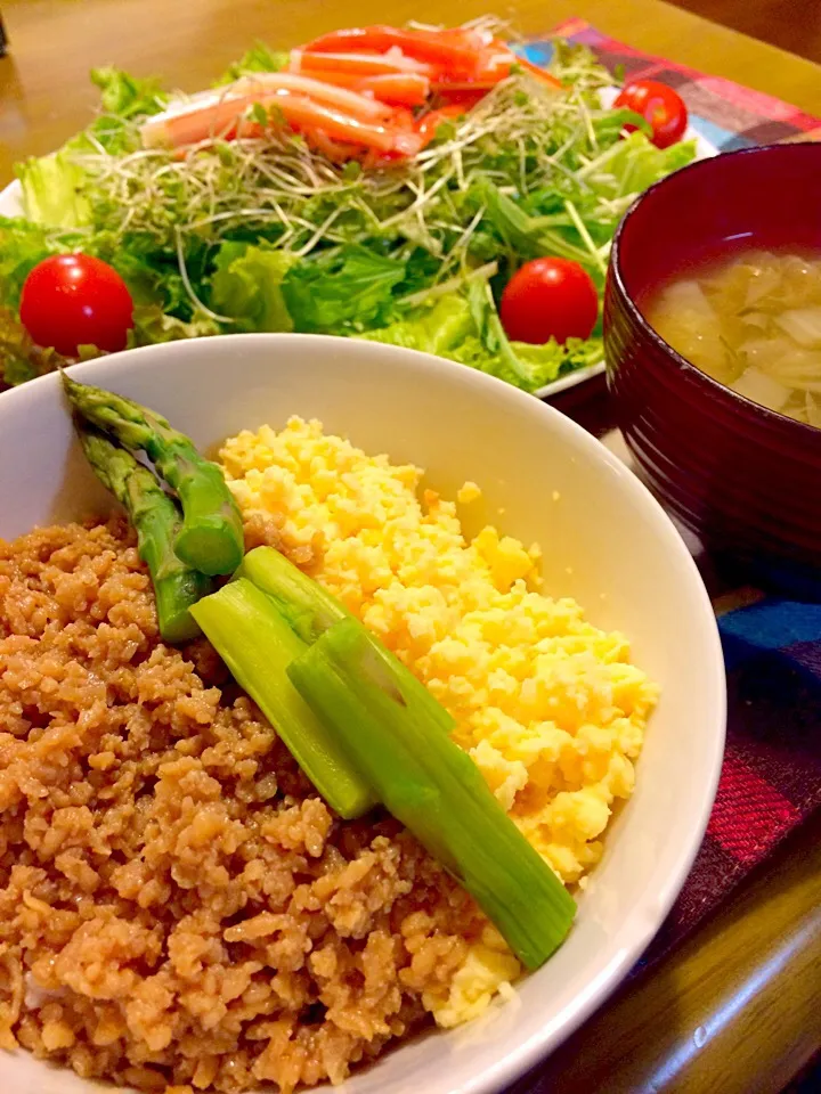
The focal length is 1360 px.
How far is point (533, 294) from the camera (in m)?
0.355
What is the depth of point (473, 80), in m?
0.434
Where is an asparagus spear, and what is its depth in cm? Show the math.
Location: (431, 786)
Opposite edges: (318, 639), (558, 944)
Size in the image = sqrt((558 - 318)^2 + (944 - 639)^2) = 388 px
Actual size ≈ 5.9 cm
Distance from the camera = focal length * actual size / size in the image = 1360 * 5.9 / 388 = 20.7 cm
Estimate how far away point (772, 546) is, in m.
0.234
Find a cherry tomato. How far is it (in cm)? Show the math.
Location: (76, 304)
Opposite edges: (23, 288), (132, 320)
Size in the image = sqrt((132 - 23)^2 + (320 - 288)^2) = 114 px
Actual size ≈ 2.8 cm
Distance from the camera = focal length * actual size / size in the image = 1360 * 2.8 / 114 = 33.4 cm
